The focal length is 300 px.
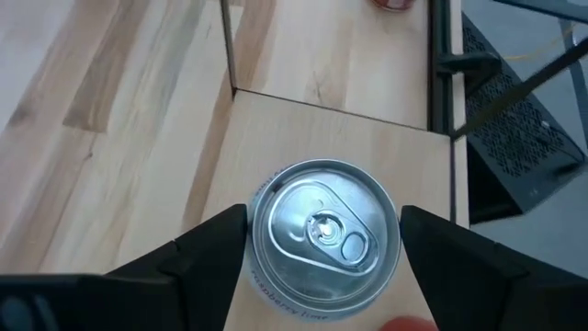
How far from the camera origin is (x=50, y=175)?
0.260 m

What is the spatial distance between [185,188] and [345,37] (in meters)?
0.248

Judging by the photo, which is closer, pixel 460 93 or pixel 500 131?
pixel 460 93

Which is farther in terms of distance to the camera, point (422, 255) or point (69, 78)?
point (69, 78)

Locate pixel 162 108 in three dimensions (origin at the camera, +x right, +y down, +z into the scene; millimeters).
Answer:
(-133, -57, 293)

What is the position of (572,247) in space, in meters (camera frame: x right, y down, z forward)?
(1.157, 0.340, 1.240)

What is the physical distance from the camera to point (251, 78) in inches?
12.47

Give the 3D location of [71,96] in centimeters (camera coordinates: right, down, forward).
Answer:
(-21.9, -6.8, 28.5)

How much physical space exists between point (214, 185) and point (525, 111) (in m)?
0.763

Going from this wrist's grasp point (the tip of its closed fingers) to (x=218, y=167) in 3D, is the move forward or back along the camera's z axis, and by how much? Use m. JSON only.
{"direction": "forward", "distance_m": 0.124}

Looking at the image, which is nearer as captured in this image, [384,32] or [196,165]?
[196,165]

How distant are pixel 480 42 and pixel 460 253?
86.9 centimetres

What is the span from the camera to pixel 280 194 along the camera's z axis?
0.378 feet

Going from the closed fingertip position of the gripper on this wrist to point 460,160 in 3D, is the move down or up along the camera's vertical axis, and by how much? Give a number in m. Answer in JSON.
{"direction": "up", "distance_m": 0.024}

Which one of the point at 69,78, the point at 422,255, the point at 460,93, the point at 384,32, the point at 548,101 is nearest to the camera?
the point at 422,255

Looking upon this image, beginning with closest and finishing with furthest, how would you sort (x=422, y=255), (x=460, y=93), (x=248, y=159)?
(x=422, y=255)
(x=248, y=159)
(x=460, y=93)

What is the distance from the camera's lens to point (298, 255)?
0.363 ft

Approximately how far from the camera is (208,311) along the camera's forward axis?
0.238ft

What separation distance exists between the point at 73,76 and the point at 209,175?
170 millimetres

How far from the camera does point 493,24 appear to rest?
5.220 feet

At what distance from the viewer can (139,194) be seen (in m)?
0.264

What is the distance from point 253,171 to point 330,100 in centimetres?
13.3

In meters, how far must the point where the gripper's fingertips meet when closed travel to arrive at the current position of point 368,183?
0.027

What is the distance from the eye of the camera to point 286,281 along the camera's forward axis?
108 millimetres

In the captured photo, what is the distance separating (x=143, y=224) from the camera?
0.257m

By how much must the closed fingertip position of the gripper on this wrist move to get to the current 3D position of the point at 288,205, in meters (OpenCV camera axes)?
(-0.014, -0.004, 0.005)

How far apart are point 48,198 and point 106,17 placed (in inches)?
7.77
